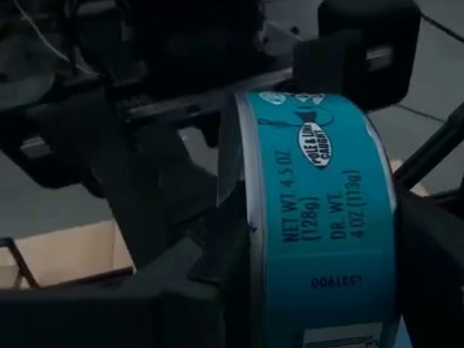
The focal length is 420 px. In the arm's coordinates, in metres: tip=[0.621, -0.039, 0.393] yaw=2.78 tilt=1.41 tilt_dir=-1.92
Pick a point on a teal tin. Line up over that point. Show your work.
Teal tin: at (320, 195)
Spot straight below the gripper: (330, 206)
Gap right in the image ≈ -0.003 m
Gap up in the image ≈ -0.016 m (measured parallel to the ground, though from here the point appears above the landing spot)
Image right, in the arm's axes = (cos(yaw), sin(yaw)) = (cos(2.78), sin(2.78)) = (-0.935, 0.354)
Image up, in the arm's axes = (-sin(yaw), cos(yaw)) = (-0.354, -0.935)
Move = gap right × image right + gap up × image up = -0.003 × (-0.935, 0.354) + (-0.016) × (-0.354, -0.935) = (0.008, 0.014) m
Target = tip + move = (0.621, -0.039) + (0.008, 0.014) = (0.629, -0.025) m
Length of the move = √(0.008² + 0.014²) = 0.016 m
Lined up to begin with (within 0.02 m)? 0.016 < 0.02, so yes
